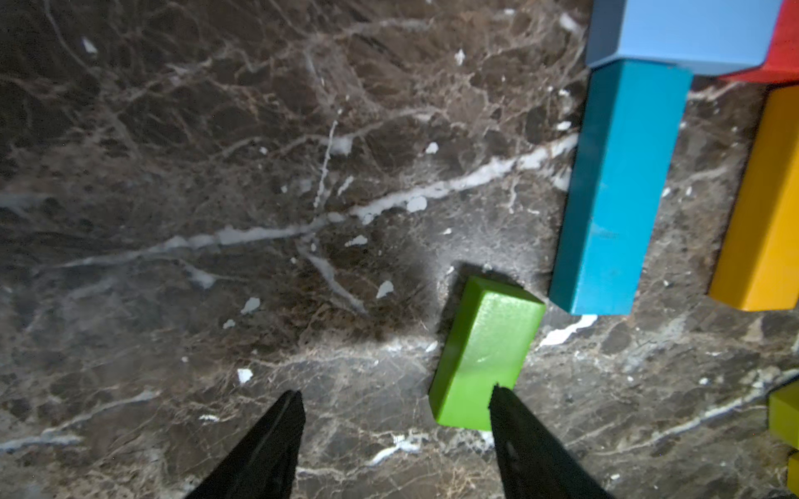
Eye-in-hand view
The 3D distance between the green block at column 497, row 319 and the blue block at column 636, row 90 comes to 9 cm.
The physical width of the green block at column 497, row 319 comes out to 3 cm.
Measured along its longest side, the green block at column 497, row 319 is about 6 cm.
